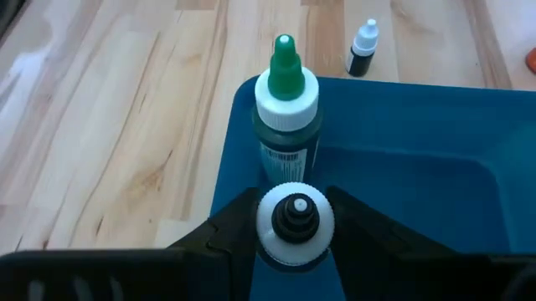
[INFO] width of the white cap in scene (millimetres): 25
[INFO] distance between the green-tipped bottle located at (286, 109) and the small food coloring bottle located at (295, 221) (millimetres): 46
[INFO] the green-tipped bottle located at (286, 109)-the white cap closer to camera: white cap
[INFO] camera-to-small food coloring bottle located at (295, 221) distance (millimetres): 83
